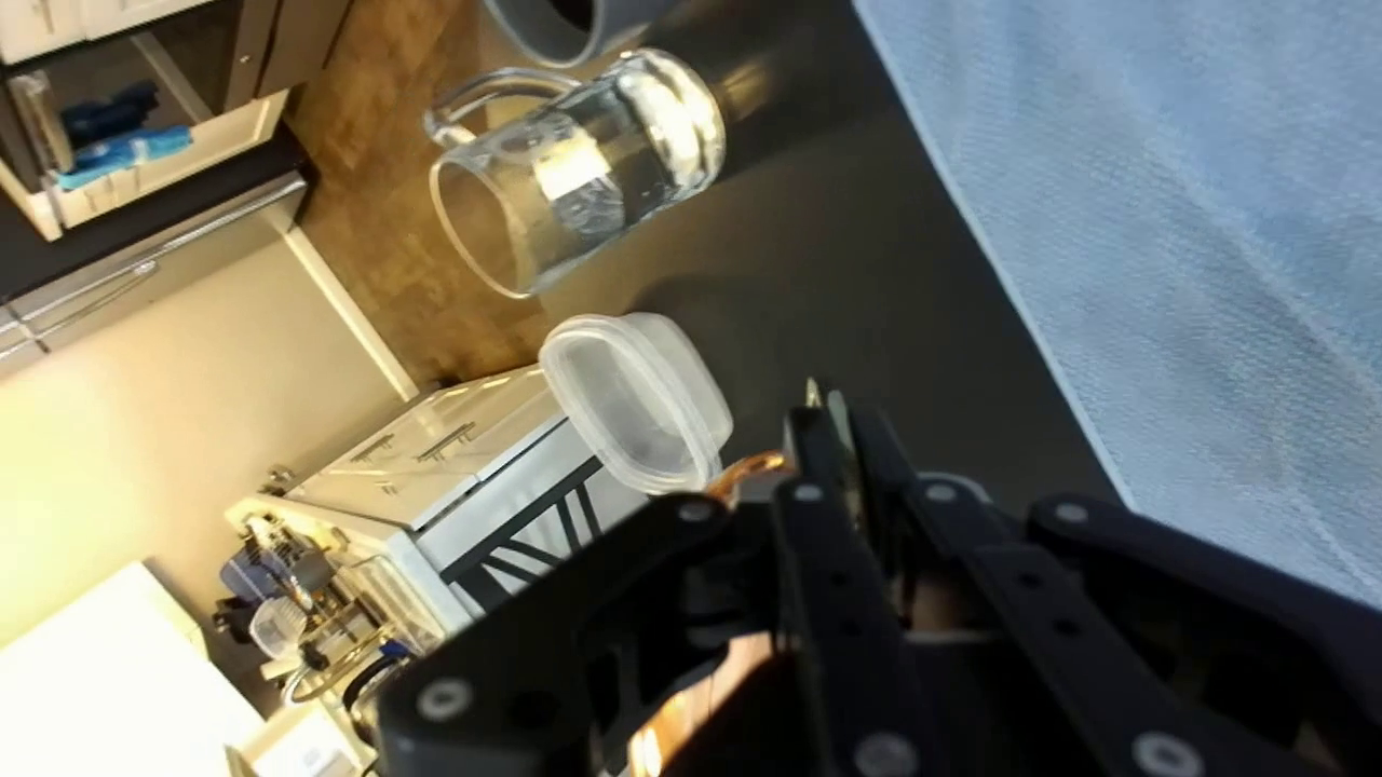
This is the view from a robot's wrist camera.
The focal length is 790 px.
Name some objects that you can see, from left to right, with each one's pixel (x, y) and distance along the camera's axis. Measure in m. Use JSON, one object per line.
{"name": "blue cloth", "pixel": [94, 161], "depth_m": 2.117}
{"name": "white cabinet", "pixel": [114, 681], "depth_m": 2.996}
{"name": "clear plastic container", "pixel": [276, 626], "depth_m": 2.691}
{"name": "dish rack", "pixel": [356, 608], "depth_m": 2.081}
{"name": "white cabinet", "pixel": [408, 473], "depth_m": 1.940}
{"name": "white dishwasher", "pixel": [489, 479], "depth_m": 1.597}
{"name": "clear glass mug", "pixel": [525, 201], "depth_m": 0.432}
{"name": "clear plastic container", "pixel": [634, 386], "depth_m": 0.744}
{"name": "blue cloth", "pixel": [1179, 203], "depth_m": 0.322}

